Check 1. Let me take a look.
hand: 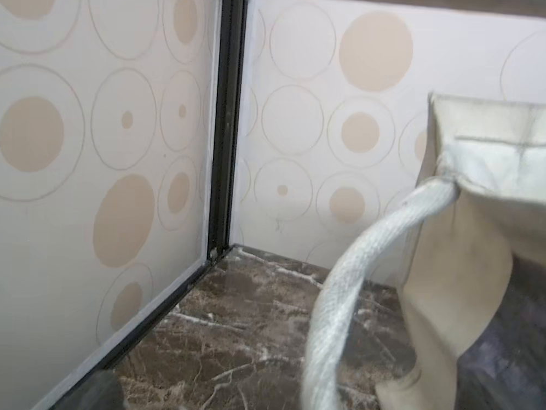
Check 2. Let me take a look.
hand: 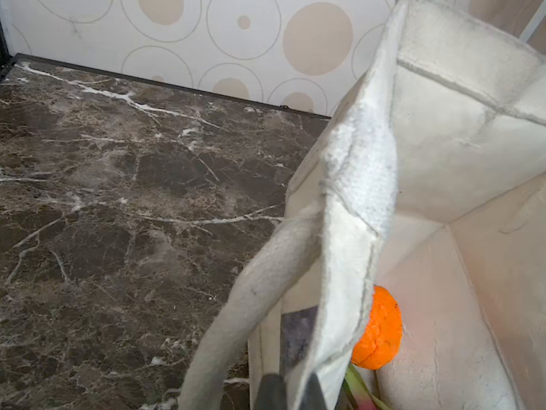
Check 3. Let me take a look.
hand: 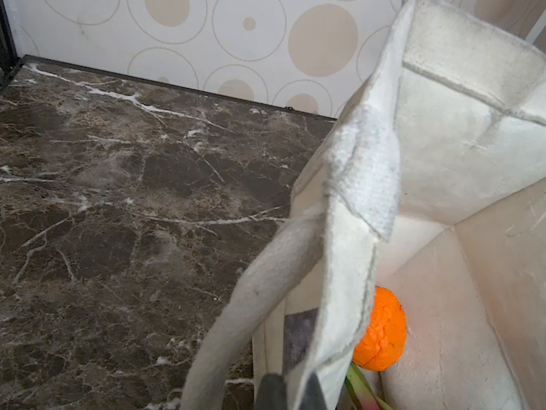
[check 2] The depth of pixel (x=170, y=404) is 0.30 m.
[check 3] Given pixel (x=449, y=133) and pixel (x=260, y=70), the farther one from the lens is pixel (x=260, y=70).
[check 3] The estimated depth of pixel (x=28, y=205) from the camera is 0.37 m.
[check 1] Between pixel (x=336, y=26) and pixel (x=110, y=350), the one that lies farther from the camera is pixel (x=336, y=26).
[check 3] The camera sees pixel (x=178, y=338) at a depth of 0.33 m.
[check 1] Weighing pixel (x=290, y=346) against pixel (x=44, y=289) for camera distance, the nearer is pixel (x=44, y=289).
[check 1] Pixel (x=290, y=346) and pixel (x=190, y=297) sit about 0.15 m from each other.
